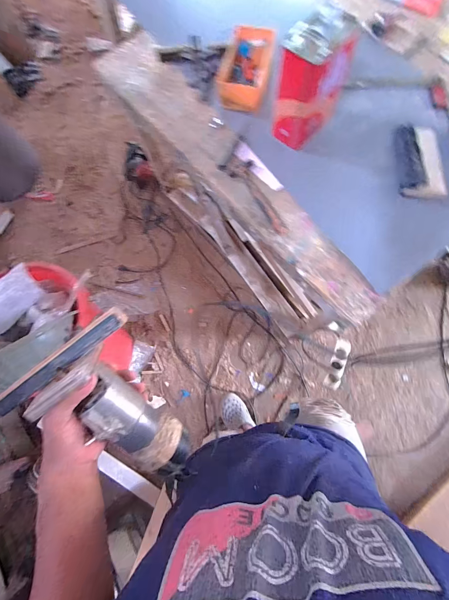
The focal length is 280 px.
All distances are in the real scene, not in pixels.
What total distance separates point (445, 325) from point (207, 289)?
1.30 meters

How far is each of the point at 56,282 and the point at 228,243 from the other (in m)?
0.81

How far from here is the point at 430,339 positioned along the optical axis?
1.50 meters

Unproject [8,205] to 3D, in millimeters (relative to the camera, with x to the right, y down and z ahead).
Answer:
(-1445, -633, 1879)

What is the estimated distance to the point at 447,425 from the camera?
1.39 meters

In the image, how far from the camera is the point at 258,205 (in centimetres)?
77.3

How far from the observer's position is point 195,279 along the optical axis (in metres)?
1.62

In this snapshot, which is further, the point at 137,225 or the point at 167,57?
the point at 137,225

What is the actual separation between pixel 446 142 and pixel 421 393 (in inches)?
46.84

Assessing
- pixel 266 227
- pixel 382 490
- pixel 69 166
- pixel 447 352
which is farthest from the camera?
pixel 69 166

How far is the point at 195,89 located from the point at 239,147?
0.29 meters

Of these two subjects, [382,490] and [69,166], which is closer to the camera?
[382,490]

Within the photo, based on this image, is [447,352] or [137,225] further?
[137,225]

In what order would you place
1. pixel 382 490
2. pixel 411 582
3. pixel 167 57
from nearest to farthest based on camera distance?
pixel 411 582, pixel 167 57, pixel 382 490

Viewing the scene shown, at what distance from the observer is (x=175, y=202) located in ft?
5.54

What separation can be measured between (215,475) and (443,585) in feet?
0.85

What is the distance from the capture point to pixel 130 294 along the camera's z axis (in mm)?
1618

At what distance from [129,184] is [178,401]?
1375 mm

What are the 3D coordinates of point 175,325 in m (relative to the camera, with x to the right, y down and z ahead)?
(-0.274, 0.143, 1.566)

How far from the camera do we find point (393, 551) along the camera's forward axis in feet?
0.72

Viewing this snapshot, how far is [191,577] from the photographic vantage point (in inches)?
8.65

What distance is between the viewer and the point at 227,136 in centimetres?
86.6

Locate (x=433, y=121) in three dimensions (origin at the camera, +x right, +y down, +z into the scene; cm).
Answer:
(62.3, -52.9, 83.3)
